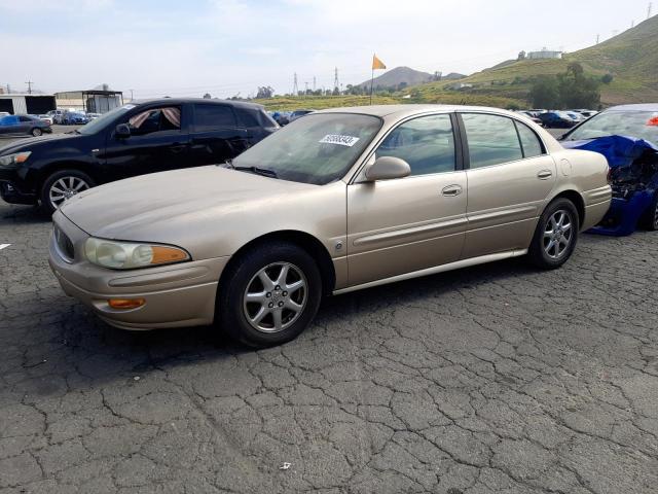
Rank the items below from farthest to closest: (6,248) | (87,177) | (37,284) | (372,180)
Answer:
(87,177)
(6,248)
(37,284)
(372,180)

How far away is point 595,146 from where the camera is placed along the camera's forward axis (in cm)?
664

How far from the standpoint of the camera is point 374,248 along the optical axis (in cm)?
365

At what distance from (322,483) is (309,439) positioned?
0.30 m

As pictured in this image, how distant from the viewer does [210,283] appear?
3.03m

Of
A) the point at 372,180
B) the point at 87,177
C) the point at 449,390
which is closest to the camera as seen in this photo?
the point at 449,390

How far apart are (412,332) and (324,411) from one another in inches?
44.8

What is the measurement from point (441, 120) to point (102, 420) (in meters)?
3.19

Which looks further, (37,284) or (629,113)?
(629,113)

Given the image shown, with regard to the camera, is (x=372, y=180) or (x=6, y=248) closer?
(x=372, y=180)

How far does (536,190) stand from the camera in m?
4.54

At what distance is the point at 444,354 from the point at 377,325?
0.58m

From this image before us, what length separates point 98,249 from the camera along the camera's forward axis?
116 inches

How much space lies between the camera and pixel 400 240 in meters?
3.75

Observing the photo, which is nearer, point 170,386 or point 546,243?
point 170,386

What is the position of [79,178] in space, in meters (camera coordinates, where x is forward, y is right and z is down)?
(6.82, -3.27, -0.90)

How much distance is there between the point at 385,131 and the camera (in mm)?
3787

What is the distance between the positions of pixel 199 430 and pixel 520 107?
267 ft

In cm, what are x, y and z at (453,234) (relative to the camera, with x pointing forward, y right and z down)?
(405, 97, -10)

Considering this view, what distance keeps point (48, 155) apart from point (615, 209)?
710 cm

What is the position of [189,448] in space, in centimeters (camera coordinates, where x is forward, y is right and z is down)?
(238, -64, 92)

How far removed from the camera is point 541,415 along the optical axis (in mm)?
2684

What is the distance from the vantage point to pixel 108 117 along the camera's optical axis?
716cm
